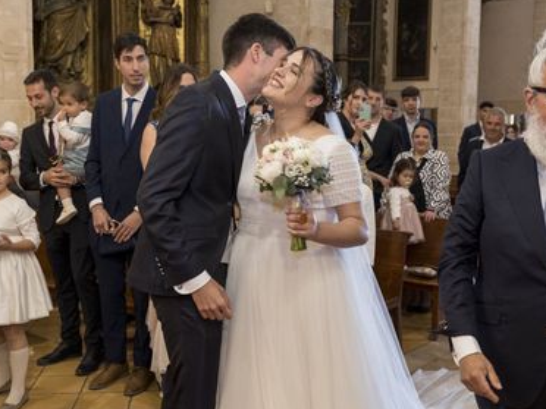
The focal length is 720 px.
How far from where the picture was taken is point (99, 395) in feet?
14.0

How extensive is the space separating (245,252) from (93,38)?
7187mm

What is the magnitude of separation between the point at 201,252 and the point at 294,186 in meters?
0.42

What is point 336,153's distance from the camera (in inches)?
101

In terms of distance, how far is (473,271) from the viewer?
2171mm

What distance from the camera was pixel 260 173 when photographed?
2322mm

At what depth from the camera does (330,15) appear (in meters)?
9.10

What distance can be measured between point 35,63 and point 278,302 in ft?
22.4

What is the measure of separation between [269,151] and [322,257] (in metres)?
0.49

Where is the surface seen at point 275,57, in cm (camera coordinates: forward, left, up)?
(262, -1, 53)

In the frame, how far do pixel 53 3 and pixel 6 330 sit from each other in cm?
572

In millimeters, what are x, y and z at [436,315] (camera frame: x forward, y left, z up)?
(5665, -1301, -888)

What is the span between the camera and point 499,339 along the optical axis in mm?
2033

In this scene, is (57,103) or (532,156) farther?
(57,103)

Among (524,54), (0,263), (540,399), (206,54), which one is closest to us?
(540,399)

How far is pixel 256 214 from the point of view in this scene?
2649mm

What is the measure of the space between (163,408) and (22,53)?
426 cm

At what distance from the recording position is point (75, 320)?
196 inches

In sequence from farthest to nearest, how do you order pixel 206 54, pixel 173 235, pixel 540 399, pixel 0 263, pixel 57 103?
1. pixel 206 54
2. pixel 57 103
3. pixel 0 263
4. pixel 173 235
5. pixel 540 399

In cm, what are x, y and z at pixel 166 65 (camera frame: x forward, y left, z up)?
(972, 144, 188)

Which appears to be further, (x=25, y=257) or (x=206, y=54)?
(x=206, y=54)

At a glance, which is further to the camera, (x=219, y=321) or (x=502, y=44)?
(x=502, y=44)

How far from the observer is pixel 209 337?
251 centimetres
